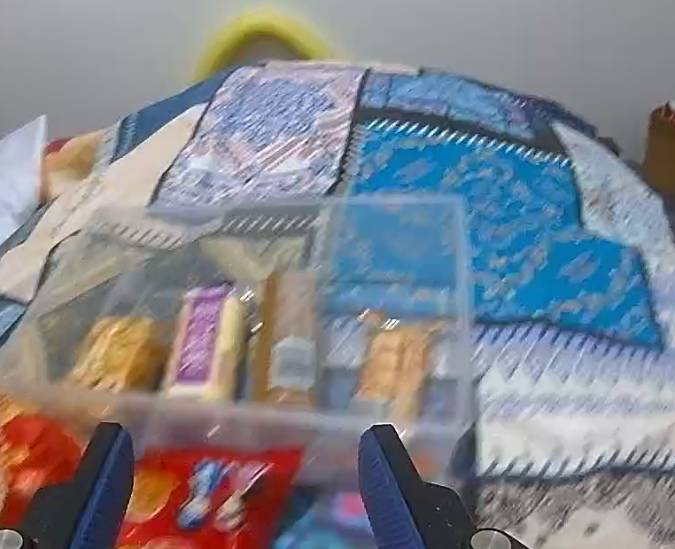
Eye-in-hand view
The distance from the camera to the point at x=20, y=256 is 458 millimetres.
With the point at x=621, y=484 set to zero depth, the point at x=372, y=288 sits at 131 millimetres.
In camera coordinates, the point at x=270, y=233 has a depth of 428 millimetres.
The point at x=446, y=11 is at a depth of 1225 millimetres.
The distance between the camera and the point at x=294, y=55 comes out to 1321 millimetres.
The distance from the camera to the point at x=318, y=44 is 1310 millimetres.
